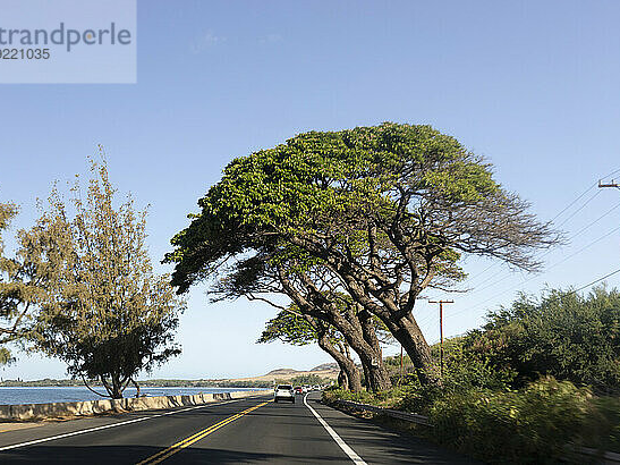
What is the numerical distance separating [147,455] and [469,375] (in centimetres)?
1069

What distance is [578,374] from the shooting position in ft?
136

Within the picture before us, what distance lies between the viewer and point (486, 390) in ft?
57.5

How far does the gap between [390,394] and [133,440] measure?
18.2m

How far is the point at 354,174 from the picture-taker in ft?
86.5

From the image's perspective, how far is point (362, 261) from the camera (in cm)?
3580

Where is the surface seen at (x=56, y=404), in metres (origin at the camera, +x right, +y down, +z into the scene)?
(-11.96, 8.08, 31.35)

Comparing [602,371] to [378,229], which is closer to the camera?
[378,229]

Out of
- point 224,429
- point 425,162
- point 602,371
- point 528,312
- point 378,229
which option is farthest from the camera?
point 528,312

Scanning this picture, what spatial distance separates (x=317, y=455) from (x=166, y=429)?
9574 mm

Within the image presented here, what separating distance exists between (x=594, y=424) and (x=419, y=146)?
16595mm

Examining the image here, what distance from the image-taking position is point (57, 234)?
35545 mm

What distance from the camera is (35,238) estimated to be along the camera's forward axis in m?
34.6

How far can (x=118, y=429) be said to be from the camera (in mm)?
22088

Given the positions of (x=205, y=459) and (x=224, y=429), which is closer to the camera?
(x=205, y=459)

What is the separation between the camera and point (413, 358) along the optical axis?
27.7 m

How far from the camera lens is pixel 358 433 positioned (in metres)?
20.8

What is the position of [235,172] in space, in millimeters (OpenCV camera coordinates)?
(-3008, -2393, 26811)

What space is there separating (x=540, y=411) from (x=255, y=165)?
1686cm

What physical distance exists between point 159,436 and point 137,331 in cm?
1966

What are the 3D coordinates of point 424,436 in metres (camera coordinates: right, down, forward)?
(3.34, 5.94, 19.49)

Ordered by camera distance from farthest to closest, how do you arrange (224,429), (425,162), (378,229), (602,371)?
(602,371)
(378,229)
(425,162)
(224,429)

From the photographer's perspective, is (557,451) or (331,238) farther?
(331,238)
